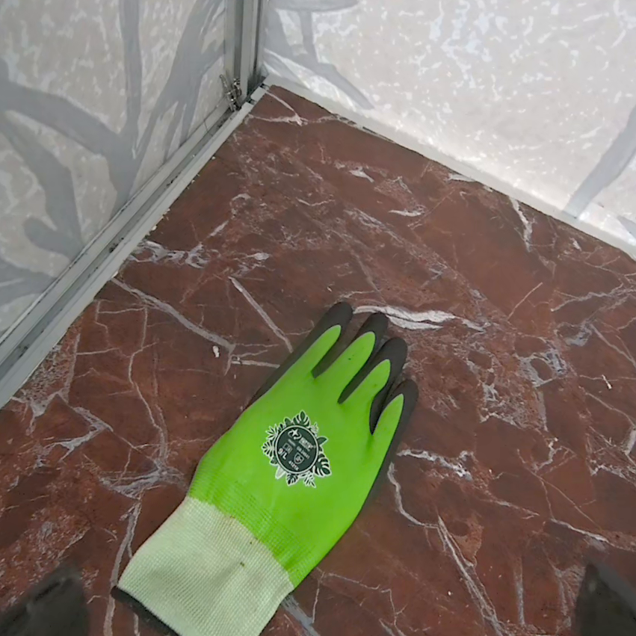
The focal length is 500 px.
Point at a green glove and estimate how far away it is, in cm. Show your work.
Location: (285, 476)
Edge pixels: (165, 630), (399, 338)
Apparent size = sqrt((399 - 165)^2 + (630 - 338)^2) = 374 px
Actual size: about 22.7 cm
Distance from the camera = focal length * actual size / apparent size = 500 * 22.7 / 374 = 30.3 cm
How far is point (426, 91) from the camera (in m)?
0.52
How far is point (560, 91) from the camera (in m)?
0.47
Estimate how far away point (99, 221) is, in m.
0.45
